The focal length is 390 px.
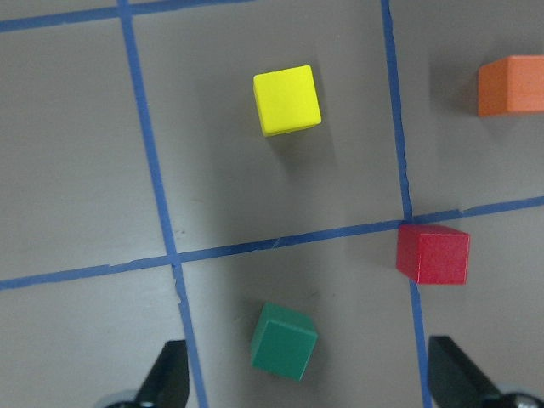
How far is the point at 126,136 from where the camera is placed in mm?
375

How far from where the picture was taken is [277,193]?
1.284 ft

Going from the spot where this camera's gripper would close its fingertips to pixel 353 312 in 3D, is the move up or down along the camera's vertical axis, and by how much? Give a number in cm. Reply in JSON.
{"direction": "down", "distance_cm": 5.4}

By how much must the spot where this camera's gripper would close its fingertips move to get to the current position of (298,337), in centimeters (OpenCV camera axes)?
(1.0, 6.2, 19.8)

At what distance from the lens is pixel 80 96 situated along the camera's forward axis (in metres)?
0.367

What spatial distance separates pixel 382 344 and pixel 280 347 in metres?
0.127

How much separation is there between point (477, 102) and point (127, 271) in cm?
38.7

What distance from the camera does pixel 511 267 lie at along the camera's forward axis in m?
0.419

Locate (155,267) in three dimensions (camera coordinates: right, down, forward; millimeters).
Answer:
(-117, 61, 391)

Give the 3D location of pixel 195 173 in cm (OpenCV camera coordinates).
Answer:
(-7.7, -3.1, 38.3)

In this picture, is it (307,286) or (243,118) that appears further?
(307,286)

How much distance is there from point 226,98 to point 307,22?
4.12 inches

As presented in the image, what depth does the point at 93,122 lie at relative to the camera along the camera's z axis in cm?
37.1

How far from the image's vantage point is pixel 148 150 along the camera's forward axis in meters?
0.378

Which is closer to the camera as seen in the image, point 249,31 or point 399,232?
point 249,31

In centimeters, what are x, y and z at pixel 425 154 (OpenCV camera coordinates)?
(15.3, -5.2, 39.8)

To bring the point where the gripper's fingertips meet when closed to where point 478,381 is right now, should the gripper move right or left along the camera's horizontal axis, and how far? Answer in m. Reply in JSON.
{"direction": "right", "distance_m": 0.046}

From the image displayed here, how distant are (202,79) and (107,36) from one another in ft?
0.308

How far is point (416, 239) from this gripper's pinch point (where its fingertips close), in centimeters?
23.7

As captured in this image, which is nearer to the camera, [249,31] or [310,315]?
[249,31]

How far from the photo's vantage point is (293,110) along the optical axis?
335mm

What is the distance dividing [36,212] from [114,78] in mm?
147

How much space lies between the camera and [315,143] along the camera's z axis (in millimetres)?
388

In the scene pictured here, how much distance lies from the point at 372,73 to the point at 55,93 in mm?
301

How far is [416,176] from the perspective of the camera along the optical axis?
1.313ft
